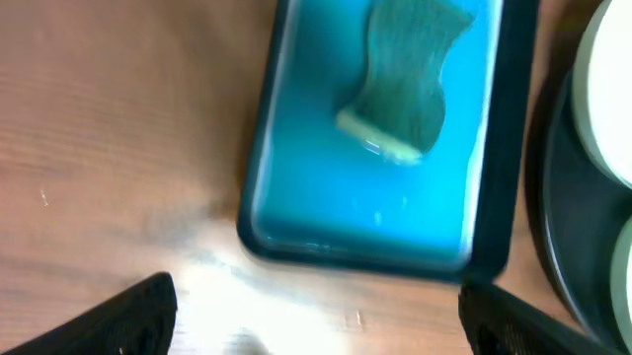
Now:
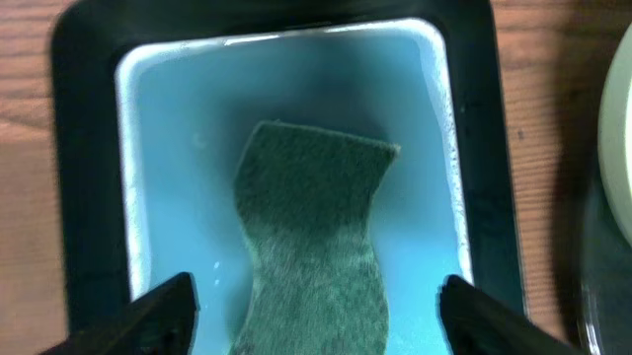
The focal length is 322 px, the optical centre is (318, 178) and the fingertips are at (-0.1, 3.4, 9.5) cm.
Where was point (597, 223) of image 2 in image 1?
[558, 124]
